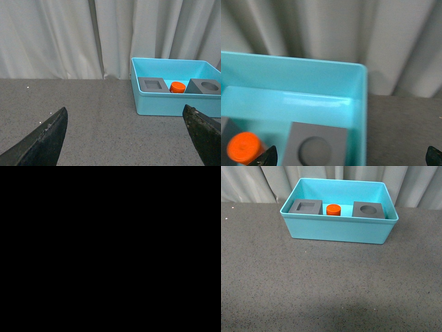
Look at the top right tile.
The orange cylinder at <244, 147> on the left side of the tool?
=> yep
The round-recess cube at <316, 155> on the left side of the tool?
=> yep
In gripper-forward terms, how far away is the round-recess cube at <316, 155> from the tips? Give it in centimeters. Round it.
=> approx. 13 cm
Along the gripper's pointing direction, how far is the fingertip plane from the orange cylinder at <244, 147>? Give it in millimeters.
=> approx. 127 mm
